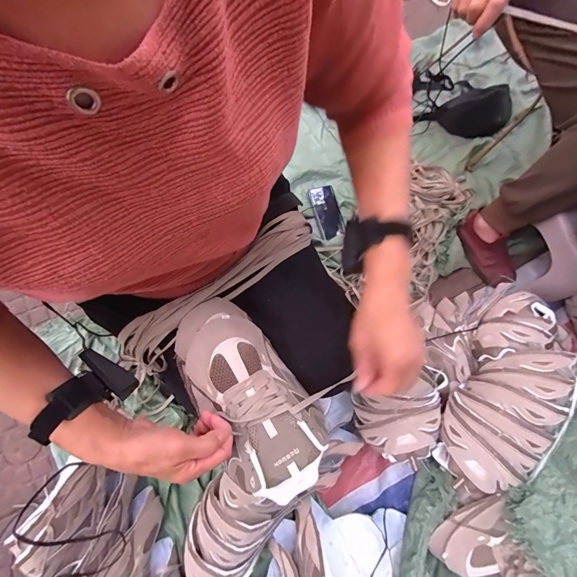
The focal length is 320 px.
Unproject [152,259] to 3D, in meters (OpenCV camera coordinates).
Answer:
(-0.113, -0.024, 0.267)

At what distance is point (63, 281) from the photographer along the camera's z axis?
23.3 cm

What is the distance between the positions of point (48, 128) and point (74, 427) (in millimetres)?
278

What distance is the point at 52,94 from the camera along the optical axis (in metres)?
0.15

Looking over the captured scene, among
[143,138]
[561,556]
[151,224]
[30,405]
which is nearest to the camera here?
[143,138]

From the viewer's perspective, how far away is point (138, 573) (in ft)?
1.93

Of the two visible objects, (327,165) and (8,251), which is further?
(327,165)

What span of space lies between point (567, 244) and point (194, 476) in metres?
0.94

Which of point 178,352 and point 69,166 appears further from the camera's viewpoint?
point 178,352

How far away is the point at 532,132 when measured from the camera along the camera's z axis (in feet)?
3.36

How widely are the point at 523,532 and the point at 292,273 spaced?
0.56m

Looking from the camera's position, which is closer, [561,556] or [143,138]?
[143,138]

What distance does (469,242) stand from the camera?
2.915 ft

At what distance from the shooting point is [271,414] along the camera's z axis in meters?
0.39

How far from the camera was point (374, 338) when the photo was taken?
13.33 inches

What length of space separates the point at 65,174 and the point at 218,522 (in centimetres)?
62.8

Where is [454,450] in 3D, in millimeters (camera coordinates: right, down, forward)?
(305, 298, 589)

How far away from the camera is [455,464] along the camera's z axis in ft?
1.92

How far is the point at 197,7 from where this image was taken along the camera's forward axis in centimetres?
15.4

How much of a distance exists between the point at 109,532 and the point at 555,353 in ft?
2.93

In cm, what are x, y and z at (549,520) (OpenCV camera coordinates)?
(41.7, 37.1, 51.3)

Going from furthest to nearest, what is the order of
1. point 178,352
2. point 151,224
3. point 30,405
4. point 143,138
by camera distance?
point 178,352 → point 30,405 → point 151,224 → point 143,138
